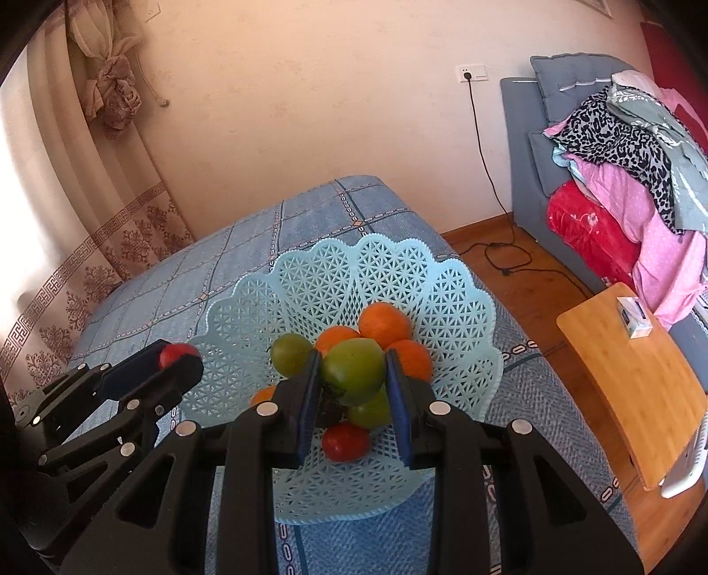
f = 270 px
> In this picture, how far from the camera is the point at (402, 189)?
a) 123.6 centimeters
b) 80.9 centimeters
a) 123.6 centimeters
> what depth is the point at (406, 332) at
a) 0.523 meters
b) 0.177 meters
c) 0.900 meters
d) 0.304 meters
b) 0.177 meters
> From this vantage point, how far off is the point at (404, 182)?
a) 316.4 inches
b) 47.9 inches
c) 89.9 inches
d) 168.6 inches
b) 47.9 inches
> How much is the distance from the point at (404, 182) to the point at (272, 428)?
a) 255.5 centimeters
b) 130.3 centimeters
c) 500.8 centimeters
b) 130.3 centimeters
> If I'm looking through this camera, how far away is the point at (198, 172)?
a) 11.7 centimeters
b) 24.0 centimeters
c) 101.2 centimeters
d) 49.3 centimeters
c) 101.2 centimeters
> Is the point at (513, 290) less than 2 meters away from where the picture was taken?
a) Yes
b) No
a) Yes
